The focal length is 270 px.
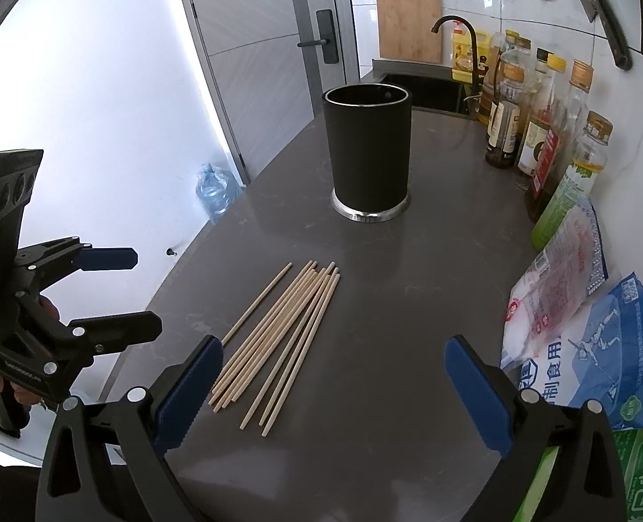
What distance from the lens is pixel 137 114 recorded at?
3.315ft

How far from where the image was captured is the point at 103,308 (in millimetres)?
1127

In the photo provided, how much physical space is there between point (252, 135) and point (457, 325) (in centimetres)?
164.7

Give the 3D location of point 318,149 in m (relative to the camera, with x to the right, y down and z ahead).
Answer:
(-0.007, -0.224, 0.516)

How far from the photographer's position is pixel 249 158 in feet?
5.575

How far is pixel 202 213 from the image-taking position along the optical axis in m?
1.673

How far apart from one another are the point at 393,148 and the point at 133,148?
1392mm

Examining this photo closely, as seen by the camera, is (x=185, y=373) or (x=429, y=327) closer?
(x=185, y=373)

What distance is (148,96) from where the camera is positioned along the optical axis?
1018mm

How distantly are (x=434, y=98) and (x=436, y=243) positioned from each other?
89.3 cm

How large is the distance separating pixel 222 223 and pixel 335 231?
18.5cm

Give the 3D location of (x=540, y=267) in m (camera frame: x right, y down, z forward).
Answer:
(0.211, 0.006, 0.202)

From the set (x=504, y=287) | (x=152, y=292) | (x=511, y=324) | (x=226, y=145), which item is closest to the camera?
(x=511, y=324)

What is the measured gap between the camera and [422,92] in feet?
2.908

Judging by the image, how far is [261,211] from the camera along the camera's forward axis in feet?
1.369

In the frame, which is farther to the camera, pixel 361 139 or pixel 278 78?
pixel 278 78

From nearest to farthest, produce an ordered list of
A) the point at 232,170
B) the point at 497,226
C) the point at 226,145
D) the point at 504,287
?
the point at 504,287 < the point at 497,226 < the point at 226,145 < the point at 232,170

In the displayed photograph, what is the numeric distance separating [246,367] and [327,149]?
0.422 metres

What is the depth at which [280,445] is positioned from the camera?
208mm

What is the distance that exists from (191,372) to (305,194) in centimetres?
37.3

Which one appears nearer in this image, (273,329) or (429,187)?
(273,329)

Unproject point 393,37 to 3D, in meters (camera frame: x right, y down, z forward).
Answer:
(0.277, -0.894, 0.790)

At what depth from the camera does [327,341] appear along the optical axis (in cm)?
27.1
